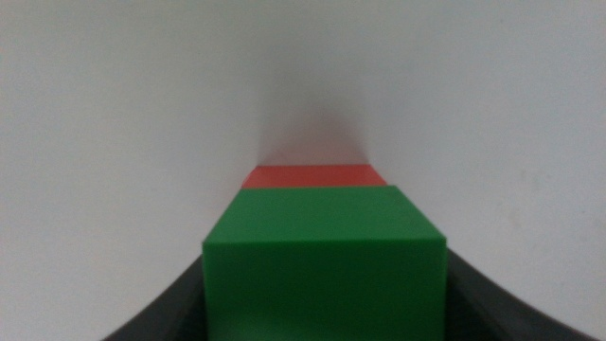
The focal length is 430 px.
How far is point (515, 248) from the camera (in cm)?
18.7
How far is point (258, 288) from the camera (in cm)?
9.0
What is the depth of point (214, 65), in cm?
17.0
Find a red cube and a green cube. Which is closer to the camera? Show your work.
Red cube: pixel (315, 177), depth ≈ 16.3 cm
Green cube: pixel (325, 270), depth ≈ 9.0 cm
Compare the depths: 9.0 < 16.3
Answer: green cube
